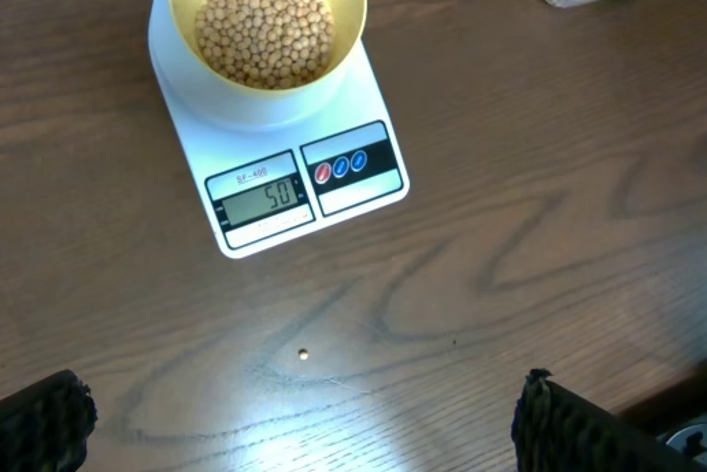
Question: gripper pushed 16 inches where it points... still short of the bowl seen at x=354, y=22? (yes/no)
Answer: No.

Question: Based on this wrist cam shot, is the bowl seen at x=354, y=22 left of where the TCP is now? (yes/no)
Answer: No.

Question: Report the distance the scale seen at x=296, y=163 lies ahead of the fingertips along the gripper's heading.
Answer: 252 millimetres.

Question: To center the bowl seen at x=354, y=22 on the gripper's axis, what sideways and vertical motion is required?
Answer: 30 millimetres to the right, 77 millimetres up.

